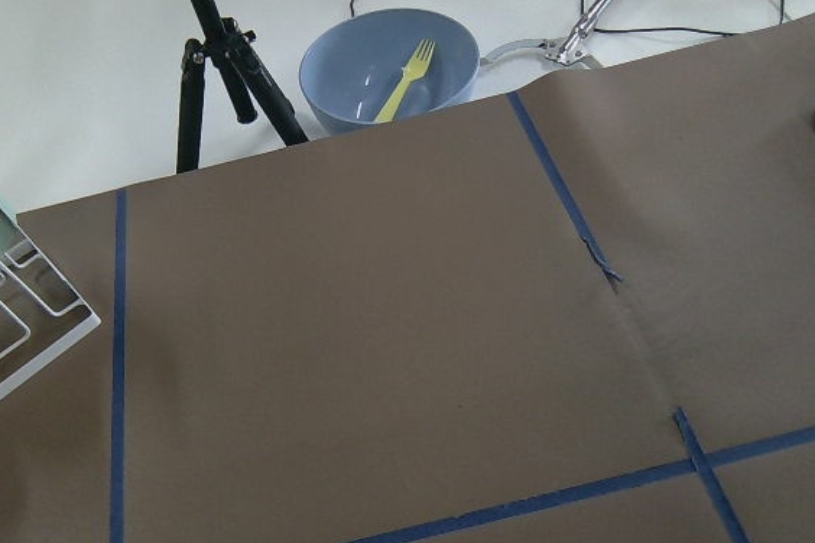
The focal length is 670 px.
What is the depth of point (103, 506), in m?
0.487
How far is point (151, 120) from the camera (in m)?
0.876
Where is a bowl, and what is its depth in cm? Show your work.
Location: (351, 68)
Edge pixels: (300, 86), (476, 42)
Size in pixels = √((476 - 300)² + (86 - 42)²) = 181 px
Physical size ≈ 19.6 cm
Distance from the camera = focal length × physical size / size in pixels = 670 × 19.6 / 181 = 72.6 cm
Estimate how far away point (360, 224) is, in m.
0.597
